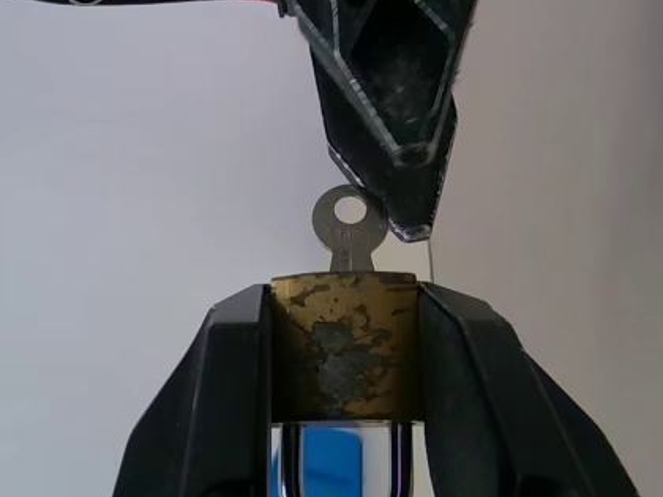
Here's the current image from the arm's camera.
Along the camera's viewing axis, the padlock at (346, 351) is 9 centimetres out.
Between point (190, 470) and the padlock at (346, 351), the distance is 3 centimetres.
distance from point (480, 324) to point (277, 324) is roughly 3 centimetres
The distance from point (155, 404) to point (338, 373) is 3 centimetres.
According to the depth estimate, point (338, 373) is 9 centimetres from the camera.
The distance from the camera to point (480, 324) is 8 centimetres.
